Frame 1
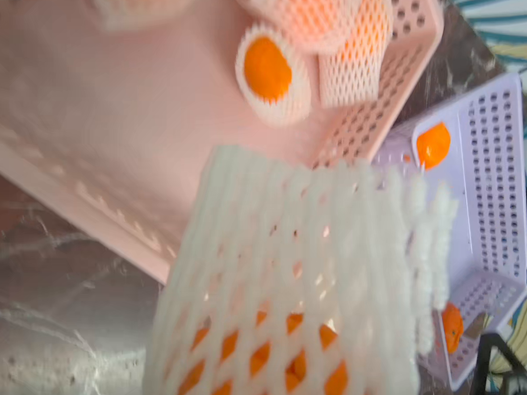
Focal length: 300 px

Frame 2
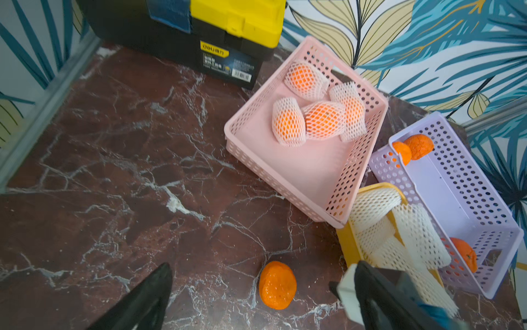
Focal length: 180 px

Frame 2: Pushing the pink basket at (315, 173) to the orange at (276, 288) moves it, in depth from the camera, closer
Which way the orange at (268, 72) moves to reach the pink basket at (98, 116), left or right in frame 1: left.
